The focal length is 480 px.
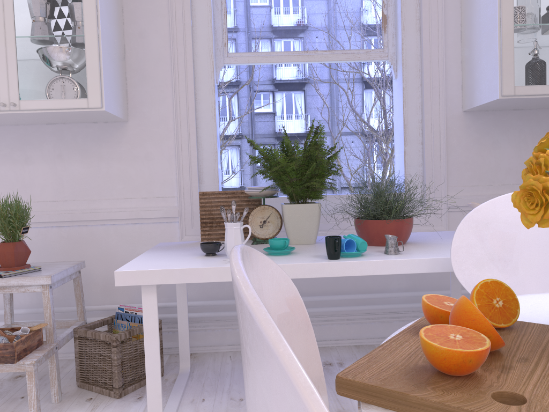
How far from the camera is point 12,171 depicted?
2503 millimetres

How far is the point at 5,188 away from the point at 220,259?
4.89ft

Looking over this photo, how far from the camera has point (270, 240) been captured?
5.76ft

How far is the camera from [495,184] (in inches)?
103

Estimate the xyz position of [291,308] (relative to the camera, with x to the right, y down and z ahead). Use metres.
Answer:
(0.02, 0.11, 0.50)

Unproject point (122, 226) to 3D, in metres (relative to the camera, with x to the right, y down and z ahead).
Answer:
(-0.81, 0.11, 2.54)

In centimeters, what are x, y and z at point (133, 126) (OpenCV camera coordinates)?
(-74, -42, 251)

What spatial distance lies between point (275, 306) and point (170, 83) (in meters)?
2.26

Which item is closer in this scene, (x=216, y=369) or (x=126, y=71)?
(x=216, y=369)

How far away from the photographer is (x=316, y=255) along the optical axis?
5.65ft

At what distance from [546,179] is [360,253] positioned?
997 millimetres

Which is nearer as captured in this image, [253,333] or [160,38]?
[253,333]

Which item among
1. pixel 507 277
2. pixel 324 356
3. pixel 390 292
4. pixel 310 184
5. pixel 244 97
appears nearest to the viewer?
pixel 507 277

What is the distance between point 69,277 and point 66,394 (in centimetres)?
51

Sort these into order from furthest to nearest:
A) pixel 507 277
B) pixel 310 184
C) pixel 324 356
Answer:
pixel 324 356 → pixel 310 184 → pixel 507 277

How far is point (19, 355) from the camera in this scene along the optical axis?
178cm

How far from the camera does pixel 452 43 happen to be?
2.56 meters

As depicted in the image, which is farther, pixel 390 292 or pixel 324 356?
pixel 390 292

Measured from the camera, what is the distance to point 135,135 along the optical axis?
2519 millimetres

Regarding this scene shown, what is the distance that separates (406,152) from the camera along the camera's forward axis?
2.61 meters

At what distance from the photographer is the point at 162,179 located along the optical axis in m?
2.54

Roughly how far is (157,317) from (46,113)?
1177mm

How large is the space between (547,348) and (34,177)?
2.51 meters
